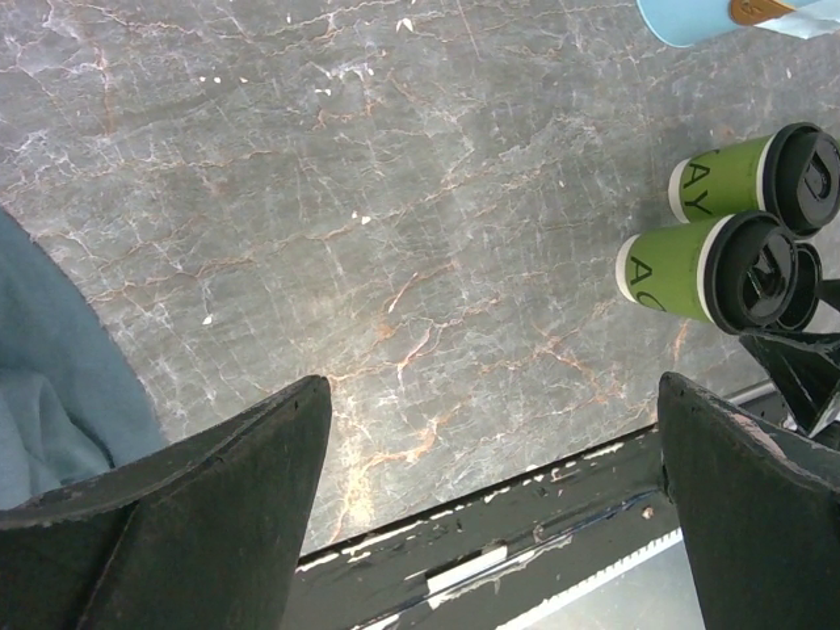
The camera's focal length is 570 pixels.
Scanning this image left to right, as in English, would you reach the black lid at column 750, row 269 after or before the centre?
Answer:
After
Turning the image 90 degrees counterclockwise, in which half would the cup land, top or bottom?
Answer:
Top
